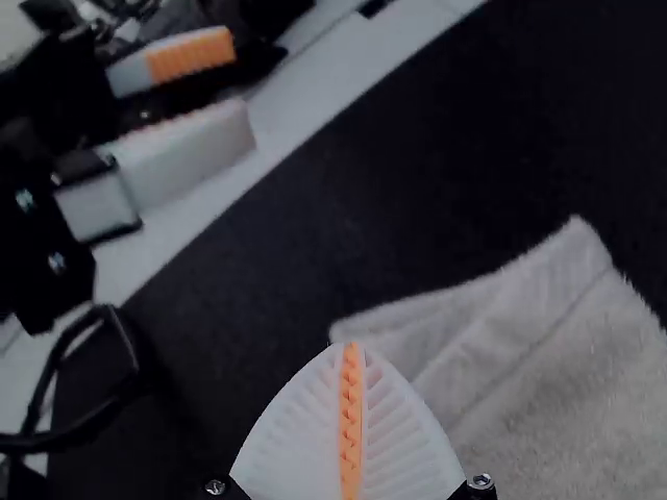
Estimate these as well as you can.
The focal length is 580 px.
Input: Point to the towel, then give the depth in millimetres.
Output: [563, 376], 171 millimetres
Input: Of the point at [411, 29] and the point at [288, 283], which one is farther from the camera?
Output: point at [411, 29]
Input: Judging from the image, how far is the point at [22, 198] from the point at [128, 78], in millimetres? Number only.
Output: 112
